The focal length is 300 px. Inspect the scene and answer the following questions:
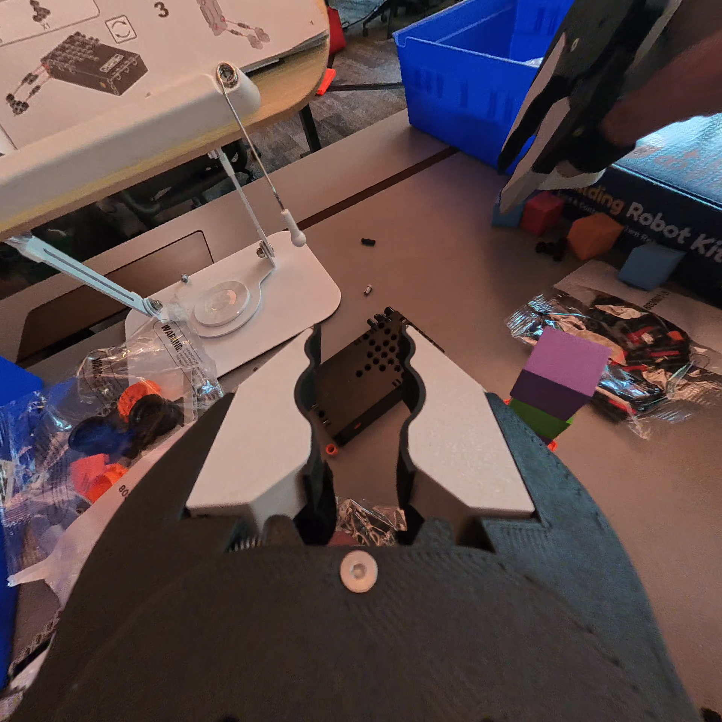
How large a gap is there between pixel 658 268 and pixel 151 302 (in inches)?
17.78

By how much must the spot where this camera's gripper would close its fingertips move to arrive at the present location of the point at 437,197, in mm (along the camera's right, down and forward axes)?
(92, -180, 210)

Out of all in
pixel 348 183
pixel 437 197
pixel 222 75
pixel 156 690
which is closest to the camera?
pixel 156 690

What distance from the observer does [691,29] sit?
0.496 ft

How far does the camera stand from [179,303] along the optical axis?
1.120ft

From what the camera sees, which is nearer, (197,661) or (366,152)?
(197,661)

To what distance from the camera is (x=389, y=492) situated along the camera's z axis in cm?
20.6

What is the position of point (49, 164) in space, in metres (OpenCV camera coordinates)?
(-0.160, -0.101, 0.155)

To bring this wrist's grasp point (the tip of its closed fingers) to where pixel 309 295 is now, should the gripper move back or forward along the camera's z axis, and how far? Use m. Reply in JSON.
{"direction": "forward", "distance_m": 0.162}

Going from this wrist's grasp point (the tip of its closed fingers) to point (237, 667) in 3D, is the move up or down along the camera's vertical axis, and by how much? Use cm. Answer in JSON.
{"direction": "down", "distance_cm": 5.6}

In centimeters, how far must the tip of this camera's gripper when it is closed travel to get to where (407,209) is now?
27.3

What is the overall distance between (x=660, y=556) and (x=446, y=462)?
0.609ft

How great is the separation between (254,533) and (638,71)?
11.23 inches

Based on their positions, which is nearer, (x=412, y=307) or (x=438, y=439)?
(x=438, y=439)

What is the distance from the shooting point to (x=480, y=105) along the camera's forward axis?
1.098ft

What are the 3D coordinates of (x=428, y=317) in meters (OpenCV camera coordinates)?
(0.061, -0.039, 0.274)

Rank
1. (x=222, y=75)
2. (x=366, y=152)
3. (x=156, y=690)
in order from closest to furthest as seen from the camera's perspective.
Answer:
(x=156, y=690) < (x=222, y=75) < (x=366, y=152)

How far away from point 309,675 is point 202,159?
145.4cm

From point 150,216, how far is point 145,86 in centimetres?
123.1

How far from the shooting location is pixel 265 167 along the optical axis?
2.09 m

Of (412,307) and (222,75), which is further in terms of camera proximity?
(412,307)

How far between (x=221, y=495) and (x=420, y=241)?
32.1cm

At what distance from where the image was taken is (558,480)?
0.221 feet

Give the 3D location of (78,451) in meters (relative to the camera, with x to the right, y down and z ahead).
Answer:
(-0.231, 0.074, 0.248)

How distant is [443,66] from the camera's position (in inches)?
13.72

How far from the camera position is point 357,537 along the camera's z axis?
0.600ft

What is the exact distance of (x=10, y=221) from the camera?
171 millimetres
